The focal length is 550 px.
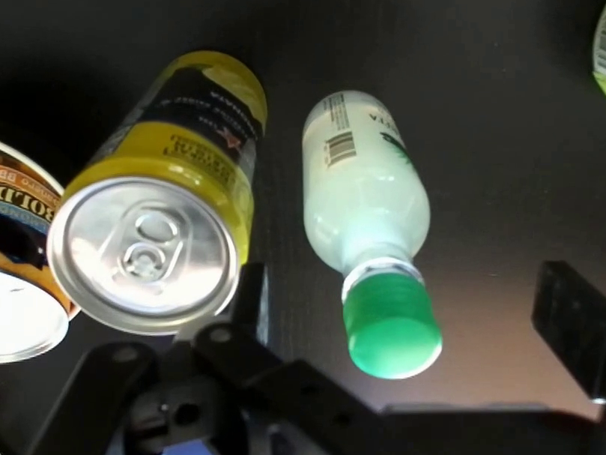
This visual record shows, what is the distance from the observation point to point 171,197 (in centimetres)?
15.9

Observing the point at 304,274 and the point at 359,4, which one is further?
the point at 304,274

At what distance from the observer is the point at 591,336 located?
13.2 cm

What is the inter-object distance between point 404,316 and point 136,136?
10.0 cm

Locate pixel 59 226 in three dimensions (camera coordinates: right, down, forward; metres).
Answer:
(-0.071, 0.000, 0.160)

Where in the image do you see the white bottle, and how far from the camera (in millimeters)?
(365, 179), 194 millimeters

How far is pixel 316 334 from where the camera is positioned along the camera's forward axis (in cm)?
37.0

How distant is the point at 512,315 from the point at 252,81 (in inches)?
8.91

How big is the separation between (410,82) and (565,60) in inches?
3.01

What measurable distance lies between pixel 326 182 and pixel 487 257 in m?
0.173

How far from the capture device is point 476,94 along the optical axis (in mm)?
282

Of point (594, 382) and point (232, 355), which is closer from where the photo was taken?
point (232, 355)

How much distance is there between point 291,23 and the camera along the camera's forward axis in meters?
0.264

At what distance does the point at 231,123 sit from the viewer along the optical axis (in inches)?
8.33

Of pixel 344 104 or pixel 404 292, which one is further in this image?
pixel 344 104

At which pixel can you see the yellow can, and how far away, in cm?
(146, 248), 16.5 cm

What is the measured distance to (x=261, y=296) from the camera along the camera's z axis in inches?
5.36

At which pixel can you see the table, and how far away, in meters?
(464, 36), 0.268 meters

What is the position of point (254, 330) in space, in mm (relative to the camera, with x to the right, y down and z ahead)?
(-11, 24, 126)

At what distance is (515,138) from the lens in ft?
0.968
